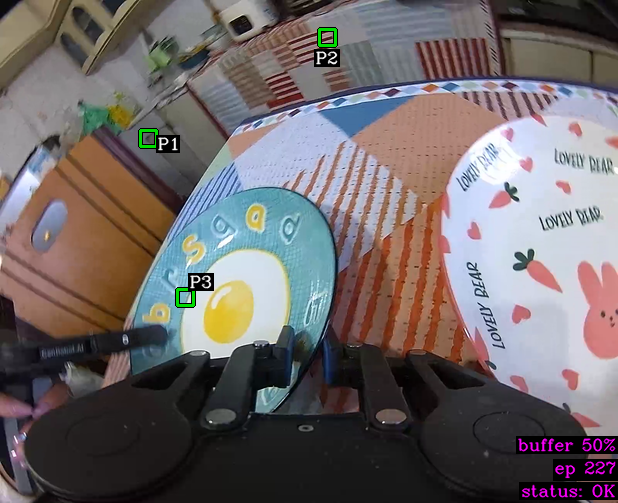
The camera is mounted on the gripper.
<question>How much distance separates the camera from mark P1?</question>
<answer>1.661 m.</answer>
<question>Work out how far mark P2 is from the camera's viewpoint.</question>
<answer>0.779 m.</answer>
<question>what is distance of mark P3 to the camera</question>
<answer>0.251 m.</answer>
